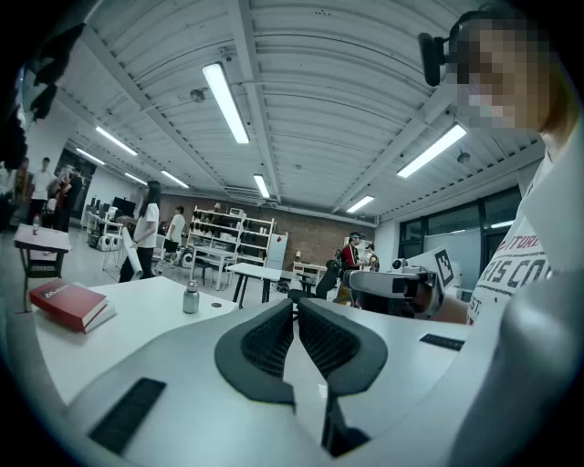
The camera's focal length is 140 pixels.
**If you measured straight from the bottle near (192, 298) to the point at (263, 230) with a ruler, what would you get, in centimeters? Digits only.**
403.0

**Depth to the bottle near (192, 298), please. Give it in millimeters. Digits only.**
476

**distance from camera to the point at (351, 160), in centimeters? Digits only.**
226.4

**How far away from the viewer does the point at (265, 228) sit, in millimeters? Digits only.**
4604

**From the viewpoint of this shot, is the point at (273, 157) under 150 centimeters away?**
no

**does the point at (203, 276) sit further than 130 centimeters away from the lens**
yes

